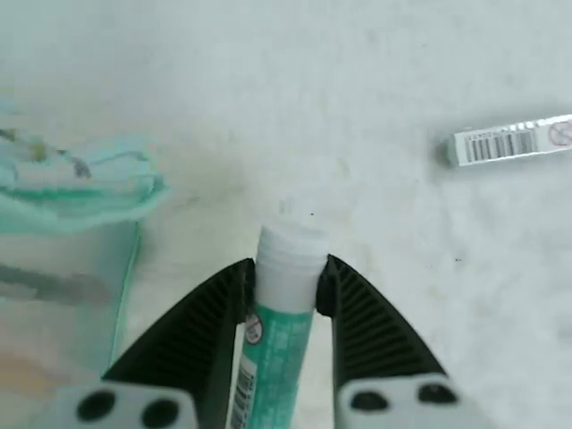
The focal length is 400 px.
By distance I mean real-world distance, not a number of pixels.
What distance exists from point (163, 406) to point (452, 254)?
0.166 meters

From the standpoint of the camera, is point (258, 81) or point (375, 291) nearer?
point (375, 291)

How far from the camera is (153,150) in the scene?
0.744 feet

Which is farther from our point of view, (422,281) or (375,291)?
(422,281)

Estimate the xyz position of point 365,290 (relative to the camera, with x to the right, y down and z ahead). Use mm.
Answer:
(20, 22, 115)

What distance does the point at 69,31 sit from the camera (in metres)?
0.233

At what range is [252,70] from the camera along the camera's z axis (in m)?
0.216

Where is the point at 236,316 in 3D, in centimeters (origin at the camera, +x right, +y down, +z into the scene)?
(-1.7, 2.9, 11.5)

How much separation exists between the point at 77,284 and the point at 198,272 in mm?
75

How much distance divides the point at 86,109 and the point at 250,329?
178 millimetres

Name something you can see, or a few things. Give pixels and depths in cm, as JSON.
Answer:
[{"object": "barcode", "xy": [514, 142], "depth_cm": 19.3}]

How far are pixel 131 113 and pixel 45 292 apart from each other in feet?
0.386

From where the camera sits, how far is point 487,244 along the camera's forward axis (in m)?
0.199

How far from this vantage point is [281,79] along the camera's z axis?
21.4 cm

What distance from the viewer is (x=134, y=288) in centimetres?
22.9

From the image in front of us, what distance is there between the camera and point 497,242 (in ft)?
0.651

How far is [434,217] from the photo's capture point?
203 millimetres
